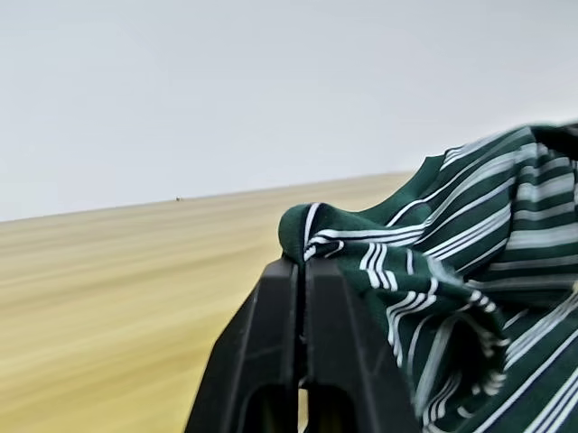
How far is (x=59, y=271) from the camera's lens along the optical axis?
0.351m

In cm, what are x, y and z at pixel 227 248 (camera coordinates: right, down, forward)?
(-10.2, 2.1, 42.0)

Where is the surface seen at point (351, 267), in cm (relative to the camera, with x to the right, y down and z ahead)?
(2.1, 1.2, 9.6)

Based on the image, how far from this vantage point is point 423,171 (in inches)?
6.27

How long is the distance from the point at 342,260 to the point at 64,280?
0.379 m

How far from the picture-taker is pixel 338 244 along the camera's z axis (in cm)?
9.6

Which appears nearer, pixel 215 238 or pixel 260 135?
pixel 215 238

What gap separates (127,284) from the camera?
32.5 cm

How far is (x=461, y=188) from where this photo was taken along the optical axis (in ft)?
0.474

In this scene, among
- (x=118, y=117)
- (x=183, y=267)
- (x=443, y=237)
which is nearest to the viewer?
(x=443, y=237)

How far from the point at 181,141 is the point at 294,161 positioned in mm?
308

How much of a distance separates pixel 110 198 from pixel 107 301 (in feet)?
1.497

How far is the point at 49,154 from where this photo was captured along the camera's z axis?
58.0 centimetres

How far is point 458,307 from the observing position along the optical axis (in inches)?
4.09

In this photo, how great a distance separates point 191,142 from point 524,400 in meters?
0.735

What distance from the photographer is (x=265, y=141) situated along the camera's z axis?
0.759m

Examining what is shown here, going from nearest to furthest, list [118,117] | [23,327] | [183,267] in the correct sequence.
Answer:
[23,327] < [183,267] < [118,117]

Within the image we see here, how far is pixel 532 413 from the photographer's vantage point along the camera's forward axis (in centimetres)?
12.9

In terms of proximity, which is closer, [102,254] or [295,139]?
[102,254]

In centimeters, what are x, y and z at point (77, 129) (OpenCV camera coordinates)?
(-46.5, -22.7, 58.8)

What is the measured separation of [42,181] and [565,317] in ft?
2.739

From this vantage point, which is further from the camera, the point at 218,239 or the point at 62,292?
the point at 218,239

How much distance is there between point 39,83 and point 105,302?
0.544 m
